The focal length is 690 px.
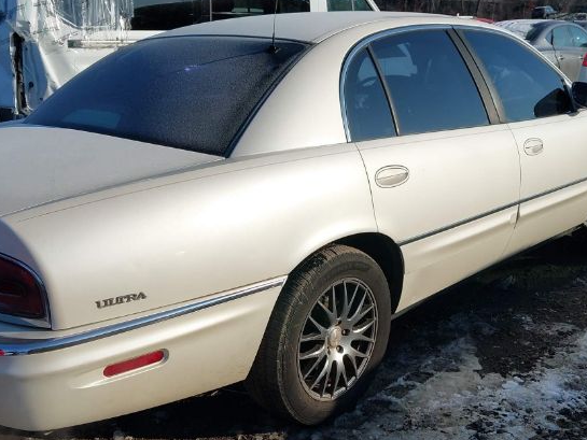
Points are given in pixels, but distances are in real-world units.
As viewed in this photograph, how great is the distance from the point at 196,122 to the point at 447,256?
1.33 meters

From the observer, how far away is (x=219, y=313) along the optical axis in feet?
7.36

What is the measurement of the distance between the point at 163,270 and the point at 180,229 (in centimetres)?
14

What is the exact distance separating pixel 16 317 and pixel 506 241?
2548mm

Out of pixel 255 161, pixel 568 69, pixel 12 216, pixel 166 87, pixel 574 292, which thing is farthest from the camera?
pixel 568 69

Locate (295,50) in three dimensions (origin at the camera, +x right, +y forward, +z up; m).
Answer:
(0.01, 2.86, 0.70)

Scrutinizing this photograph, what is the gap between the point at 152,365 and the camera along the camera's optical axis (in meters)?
2.14

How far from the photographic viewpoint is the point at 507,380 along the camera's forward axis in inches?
123

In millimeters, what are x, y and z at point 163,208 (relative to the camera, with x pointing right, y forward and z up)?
(-400, 2114, 36)

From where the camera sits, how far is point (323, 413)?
2.70m

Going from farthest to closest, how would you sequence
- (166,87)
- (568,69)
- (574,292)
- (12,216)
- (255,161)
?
(568,69)
(574,292)
(166,87)
(255,161)
(12,216)

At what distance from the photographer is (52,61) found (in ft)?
19.4

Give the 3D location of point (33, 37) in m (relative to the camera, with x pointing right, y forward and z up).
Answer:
(-2.20, 5.86, 1.55)

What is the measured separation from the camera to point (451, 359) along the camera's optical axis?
10.9 ft

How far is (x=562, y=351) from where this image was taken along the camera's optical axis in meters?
3.44

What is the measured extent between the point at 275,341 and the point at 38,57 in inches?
173

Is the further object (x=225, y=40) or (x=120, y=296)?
(x=225, y=40)

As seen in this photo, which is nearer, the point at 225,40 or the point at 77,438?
the point at 77,438

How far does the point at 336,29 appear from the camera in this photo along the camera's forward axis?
9.90 feet

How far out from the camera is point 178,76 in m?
2.91

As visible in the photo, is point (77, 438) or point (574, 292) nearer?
point (77, 438)

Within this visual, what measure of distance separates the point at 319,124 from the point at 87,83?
1.23 m

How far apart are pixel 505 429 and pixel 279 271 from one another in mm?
1160
